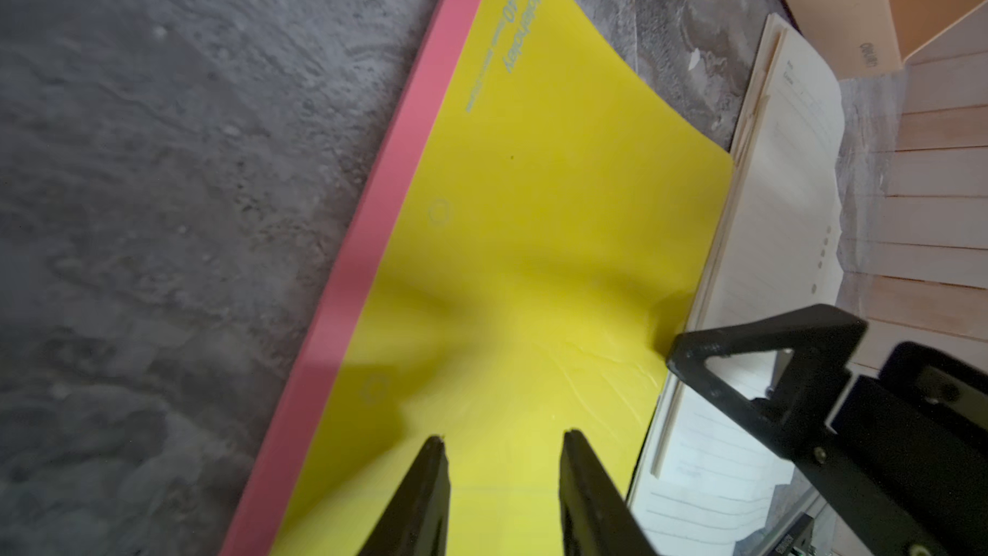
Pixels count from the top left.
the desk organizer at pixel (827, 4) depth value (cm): 22
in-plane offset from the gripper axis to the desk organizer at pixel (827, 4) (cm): right 20, up 11
